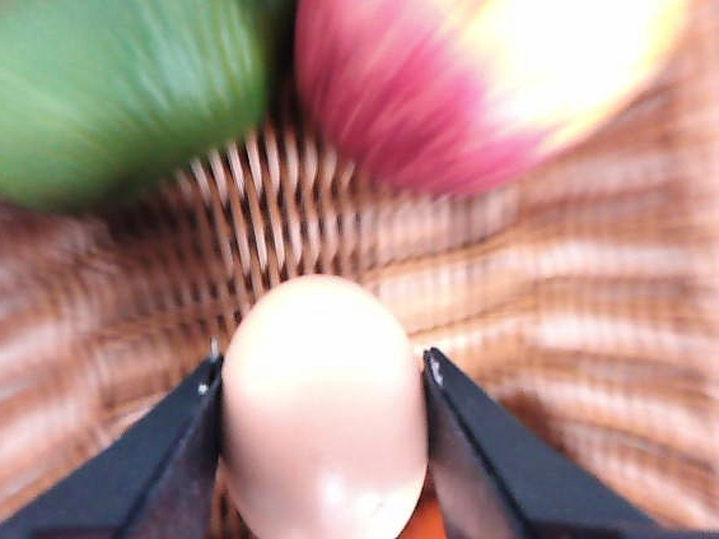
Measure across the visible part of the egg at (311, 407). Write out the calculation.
Real size: about 3.7 cm
Endpoints: (222, 407), (424, 407)
Size in the image = 424 - 222 = 202 px
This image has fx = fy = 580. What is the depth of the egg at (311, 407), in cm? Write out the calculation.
Distance = focal length * real size / size in the image = 580 * 3.7 / 202 = 10.6 cm
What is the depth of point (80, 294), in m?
0.167
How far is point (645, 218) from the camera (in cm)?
14.3
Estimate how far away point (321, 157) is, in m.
0.173
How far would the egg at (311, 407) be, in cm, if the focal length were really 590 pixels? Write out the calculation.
Distance = focal length * real size / size in the image = 590 * 3.7 / 202 = 10.8 cm
